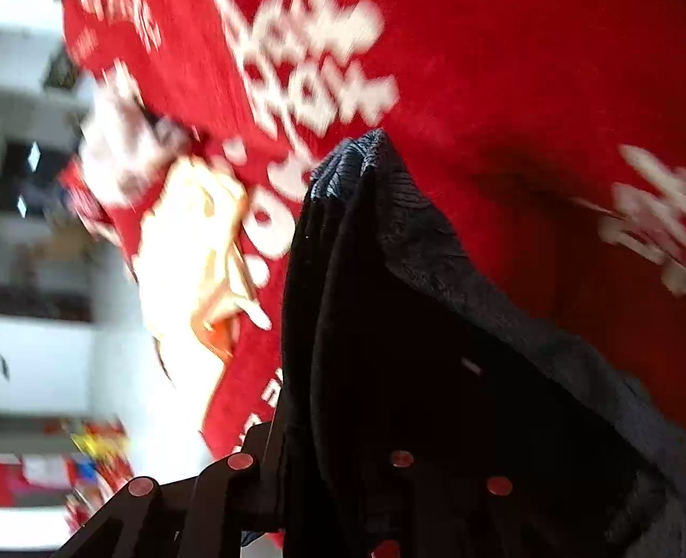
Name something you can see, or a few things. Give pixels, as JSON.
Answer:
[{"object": "pants", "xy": [431, 352]}]

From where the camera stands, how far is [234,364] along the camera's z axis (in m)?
0.38

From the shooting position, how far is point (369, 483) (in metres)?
0.07

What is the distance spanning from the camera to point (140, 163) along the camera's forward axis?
0.74m

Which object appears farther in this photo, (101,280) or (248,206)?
(101,280)

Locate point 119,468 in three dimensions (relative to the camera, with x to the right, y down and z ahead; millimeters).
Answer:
(-1983, 1643, 2047)

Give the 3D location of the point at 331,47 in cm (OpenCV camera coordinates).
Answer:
(-0.4, -17.9, 20.6)

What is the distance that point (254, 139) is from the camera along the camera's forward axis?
0.46 metres

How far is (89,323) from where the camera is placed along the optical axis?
318.9 cm

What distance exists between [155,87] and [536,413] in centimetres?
87.5

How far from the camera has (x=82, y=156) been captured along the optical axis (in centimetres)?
77.2

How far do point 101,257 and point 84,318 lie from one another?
0.83m

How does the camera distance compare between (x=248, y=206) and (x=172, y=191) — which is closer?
(x=248, y=206)

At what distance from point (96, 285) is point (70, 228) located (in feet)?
2.65

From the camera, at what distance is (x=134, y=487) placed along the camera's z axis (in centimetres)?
5.4

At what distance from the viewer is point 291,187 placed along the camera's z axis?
414 mm

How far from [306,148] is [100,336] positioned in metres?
3.88

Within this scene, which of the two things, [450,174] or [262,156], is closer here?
[450,174]
